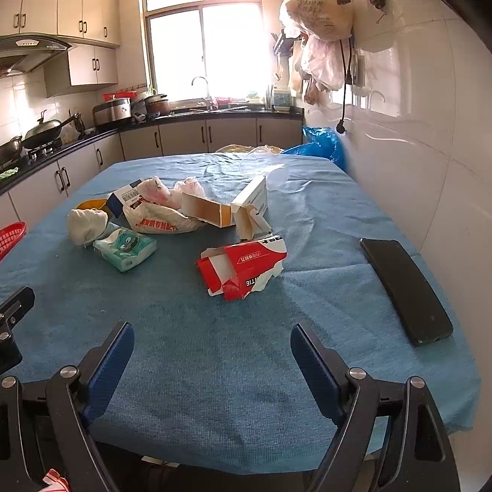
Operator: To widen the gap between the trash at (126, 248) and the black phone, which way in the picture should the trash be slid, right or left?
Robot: left
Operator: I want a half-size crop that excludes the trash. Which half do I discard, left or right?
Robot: left
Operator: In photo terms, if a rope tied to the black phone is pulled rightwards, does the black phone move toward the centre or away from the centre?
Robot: away from the centre
